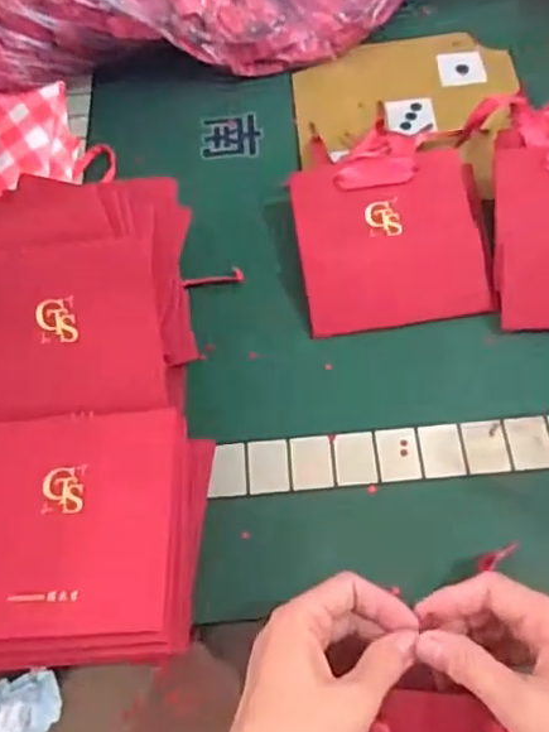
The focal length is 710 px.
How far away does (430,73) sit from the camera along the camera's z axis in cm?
68.1

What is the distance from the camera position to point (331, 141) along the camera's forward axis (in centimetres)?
64.7

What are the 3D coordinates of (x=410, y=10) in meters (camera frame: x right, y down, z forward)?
(0.139, -0.361, 0.712)

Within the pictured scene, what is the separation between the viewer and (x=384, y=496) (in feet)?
1.638

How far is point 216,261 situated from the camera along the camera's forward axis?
0.590 metres

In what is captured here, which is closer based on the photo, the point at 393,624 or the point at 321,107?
the point at 393,624

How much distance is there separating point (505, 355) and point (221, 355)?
218 millimetres

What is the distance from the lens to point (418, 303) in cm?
55.4

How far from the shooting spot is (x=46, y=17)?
0.621m

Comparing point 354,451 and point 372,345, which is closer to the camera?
point 354,451

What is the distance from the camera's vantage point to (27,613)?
1.344 feet

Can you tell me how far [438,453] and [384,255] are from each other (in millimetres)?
163

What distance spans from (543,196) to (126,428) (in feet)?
1.159

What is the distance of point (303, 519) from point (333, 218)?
23.8 cm

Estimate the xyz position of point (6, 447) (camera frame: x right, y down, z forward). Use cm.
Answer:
(-17.2, 5.2, 46.0)

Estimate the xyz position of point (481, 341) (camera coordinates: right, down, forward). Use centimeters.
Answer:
(15.8, -1.9, 54.3)

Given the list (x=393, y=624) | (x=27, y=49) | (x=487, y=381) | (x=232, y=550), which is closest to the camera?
(x=393, y=624)

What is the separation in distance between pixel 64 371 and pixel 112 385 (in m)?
0.034

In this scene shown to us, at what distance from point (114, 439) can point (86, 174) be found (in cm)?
29.9

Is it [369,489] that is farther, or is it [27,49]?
[27,49]

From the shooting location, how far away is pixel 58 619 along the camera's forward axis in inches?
16.11

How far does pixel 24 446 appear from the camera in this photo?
460mm

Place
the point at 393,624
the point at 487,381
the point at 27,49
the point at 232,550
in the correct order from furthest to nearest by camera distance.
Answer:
the point at 27,49 > the point at 487,381 > the point at 232,550 > the point at 393,624
